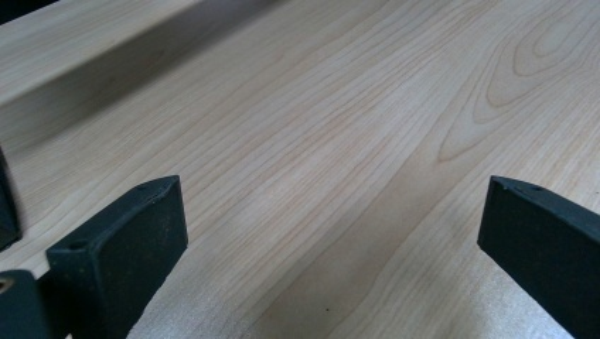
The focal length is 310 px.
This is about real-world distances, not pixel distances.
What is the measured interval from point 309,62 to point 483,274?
0.198 metres

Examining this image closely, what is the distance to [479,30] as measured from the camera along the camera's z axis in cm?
25.9

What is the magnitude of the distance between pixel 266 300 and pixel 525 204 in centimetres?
11.2

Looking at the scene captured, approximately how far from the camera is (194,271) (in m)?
0.155

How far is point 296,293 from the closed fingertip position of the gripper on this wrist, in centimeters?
6.1

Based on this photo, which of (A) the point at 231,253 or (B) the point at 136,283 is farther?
(A) the point at 231,253

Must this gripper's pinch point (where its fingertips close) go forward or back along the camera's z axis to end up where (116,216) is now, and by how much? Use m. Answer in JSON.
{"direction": "back", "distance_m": 0.046}

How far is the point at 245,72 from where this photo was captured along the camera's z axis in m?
0.262

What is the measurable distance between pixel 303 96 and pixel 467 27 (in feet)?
0.532

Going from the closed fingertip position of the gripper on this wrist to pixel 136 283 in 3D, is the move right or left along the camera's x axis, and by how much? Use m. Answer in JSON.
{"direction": "left", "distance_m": 0.048}

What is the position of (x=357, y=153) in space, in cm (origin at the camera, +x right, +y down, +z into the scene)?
(3.7, -1.0, 19.1)

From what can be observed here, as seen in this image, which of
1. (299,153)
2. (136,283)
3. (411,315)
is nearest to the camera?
(136,283)

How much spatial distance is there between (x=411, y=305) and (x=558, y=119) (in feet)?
0.502

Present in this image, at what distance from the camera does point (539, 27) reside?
0.827 feet

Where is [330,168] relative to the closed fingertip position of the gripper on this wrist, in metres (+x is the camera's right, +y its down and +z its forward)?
(0.009, -0.007, 0.074)

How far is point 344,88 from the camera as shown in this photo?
0.233 m

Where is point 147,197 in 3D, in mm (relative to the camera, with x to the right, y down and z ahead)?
(-38, 7, 77)

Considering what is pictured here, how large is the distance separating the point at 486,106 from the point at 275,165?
0.145 metres

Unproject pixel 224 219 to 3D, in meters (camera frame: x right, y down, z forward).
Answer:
(-0.042, 0.028, 0.173)

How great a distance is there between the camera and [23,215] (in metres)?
0.193

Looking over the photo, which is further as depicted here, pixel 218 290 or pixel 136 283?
pixel 218 290

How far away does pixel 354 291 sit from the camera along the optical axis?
14.2 cm

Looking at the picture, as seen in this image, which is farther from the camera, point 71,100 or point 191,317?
point 71,100

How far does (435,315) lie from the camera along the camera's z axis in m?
0.133

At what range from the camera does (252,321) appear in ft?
0.455

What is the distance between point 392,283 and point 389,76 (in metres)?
0.156

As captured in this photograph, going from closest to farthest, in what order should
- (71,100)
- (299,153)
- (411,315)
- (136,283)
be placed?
1. (136,283)
2. (411,315)
3. (299,153)
4. (71,100)
